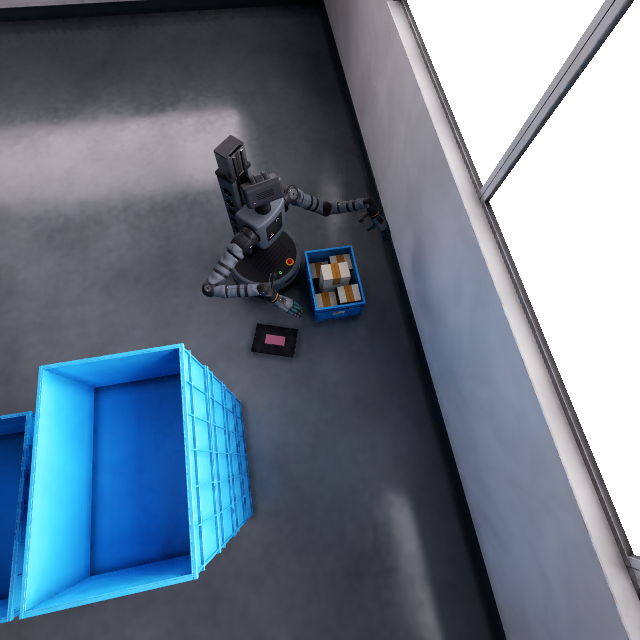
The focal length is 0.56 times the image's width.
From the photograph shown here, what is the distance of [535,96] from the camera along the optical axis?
3.719 feet

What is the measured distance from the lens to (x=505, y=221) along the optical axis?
4.476ft

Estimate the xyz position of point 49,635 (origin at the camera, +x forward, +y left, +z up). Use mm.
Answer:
(1714, 1256, -1465)

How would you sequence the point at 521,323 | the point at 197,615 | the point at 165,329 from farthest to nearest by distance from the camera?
the point at 165,329 → the point at 197,615 → the point at 521,323

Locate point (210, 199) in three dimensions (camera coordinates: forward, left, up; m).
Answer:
(2.625, 0.779, 0.857)

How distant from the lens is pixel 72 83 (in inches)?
116.70

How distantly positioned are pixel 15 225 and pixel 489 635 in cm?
365.8

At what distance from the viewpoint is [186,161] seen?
2.736 meters

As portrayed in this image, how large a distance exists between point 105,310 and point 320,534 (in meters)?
1.816

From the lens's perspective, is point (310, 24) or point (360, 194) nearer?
point (360, 194)

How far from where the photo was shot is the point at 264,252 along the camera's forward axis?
7.341ft

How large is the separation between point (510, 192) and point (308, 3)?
3396 millimetres

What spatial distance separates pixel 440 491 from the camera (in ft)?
6.598

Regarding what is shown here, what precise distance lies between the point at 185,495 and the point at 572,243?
55.86 inches

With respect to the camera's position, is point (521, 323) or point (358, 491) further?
point (358, 491)

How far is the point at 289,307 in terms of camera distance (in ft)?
6.123

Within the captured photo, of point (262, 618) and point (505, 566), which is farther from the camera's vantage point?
point (262, 618)

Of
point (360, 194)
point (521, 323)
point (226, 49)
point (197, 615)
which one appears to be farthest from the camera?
point (226, 49)

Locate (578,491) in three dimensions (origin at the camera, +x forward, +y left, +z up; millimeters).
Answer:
(1095, -767, -509)

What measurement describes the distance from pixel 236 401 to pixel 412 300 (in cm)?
119.1

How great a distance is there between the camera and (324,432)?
209.3 centimetres

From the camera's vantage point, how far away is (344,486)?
6.555 ft

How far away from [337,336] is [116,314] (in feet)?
4.518
